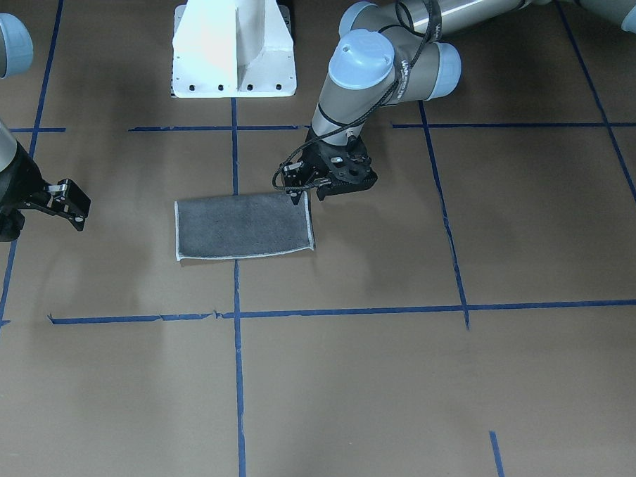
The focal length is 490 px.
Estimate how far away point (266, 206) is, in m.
0.91
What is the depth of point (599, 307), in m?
0.87
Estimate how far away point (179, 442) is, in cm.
74.7
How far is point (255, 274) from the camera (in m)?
0.87
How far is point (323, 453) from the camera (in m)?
0.75
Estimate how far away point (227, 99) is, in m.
1.02
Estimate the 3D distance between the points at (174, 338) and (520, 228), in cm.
67.5
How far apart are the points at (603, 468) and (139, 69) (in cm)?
113.0
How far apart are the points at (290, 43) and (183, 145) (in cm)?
34.3
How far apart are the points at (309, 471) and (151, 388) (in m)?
0.28
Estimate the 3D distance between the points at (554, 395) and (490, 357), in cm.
11.8
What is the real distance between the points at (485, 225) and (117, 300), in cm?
69.4
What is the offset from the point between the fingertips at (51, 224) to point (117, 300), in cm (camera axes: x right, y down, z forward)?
6.1, 12.4, 11.8
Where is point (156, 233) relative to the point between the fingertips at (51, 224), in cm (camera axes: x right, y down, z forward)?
11.6, 0.7, 16.9
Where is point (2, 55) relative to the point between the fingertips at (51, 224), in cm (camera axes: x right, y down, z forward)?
-0.4, -19.7, -12.6
